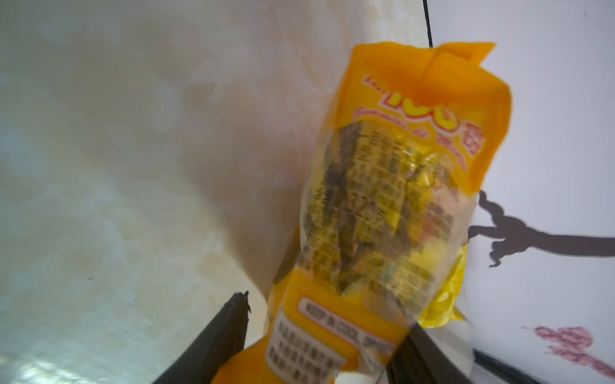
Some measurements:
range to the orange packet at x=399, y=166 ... 7 cm.
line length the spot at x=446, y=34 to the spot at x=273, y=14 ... 29 cm.
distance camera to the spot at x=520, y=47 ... 28 cm.
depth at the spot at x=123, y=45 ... 10 cm.
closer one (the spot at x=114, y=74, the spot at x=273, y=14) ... The spot at x=114, y=74.
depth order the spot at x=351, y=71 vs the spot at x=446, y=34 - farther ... The spot at x=446, y=34.
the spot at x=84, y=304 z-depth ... 10 cm.
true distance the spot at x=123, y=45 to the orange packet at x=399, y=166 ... 14 cm.
